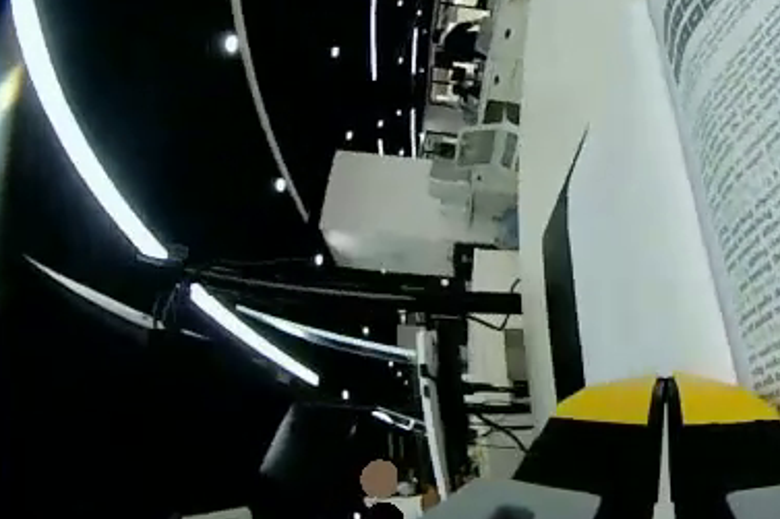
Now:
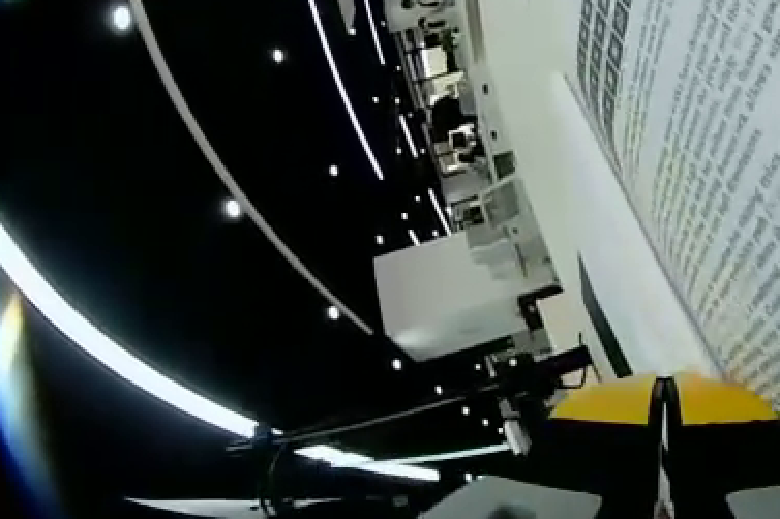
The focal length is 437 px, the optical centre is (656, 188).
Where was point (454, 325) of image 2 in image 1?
[384, 245]
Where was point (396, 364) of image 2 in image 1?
[318, 259]
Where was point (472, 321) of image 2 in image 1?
[403, 248]
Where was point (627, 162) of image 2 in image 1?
[691, 70]
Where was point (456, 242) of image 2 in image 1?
[418, 168]
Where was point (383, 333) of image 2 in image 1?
[317, 225]
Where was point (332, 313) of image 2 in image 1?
[278, 184]
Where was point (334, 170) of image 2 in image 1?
[334, 52]
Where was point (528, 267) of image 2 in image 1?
[476, 218]
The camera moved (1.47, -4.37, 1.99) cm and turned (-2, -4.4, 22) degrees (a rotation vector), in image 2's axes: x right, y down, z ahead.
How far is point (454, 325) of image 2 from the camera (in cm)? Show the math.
Same point in image 1: (384, 245)
Lens distortion: too large to triangulate
Depth by eye ~ 410.8 cm
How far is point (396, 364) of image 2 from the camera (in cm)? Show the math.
Same point in image 1: (318, 259)
Lens distortion: too large to triangulate
Depth by eye ~ 401.2 cm
